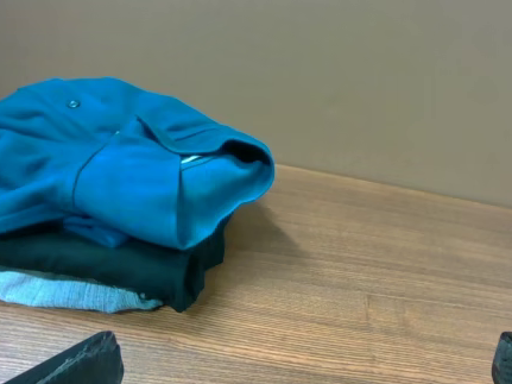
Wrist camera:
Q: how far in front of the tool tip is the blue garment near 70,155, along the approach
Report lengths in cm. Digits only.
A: 22.6
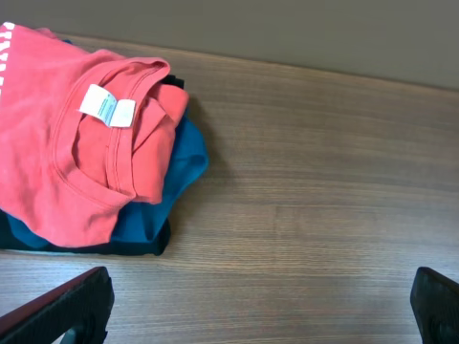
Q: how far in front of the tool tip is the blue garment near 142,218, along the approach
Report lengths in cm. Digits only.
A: 22.1
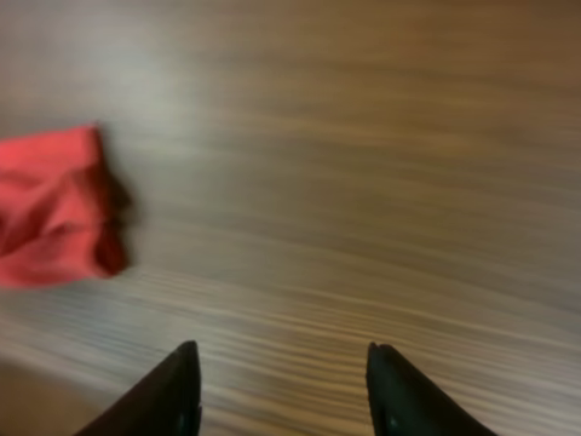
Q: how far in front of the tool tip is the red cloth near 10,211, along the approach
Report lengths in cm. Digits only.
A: 25.7
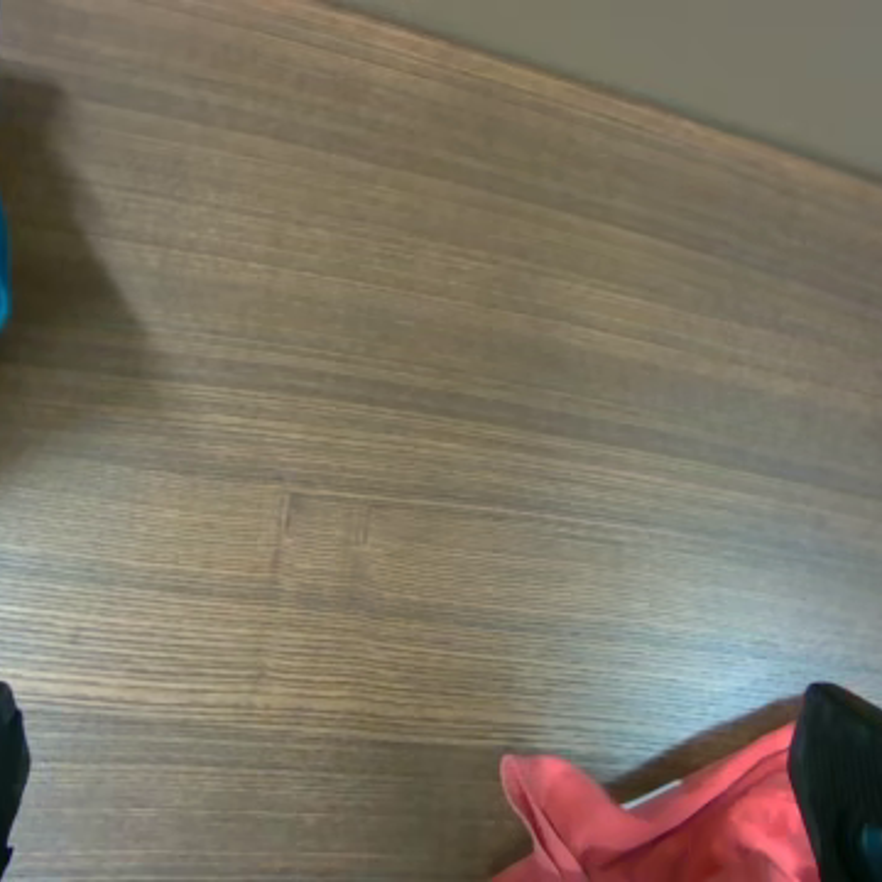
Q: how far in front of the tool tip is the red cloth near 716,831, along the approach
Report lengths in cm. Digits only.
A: 16.2
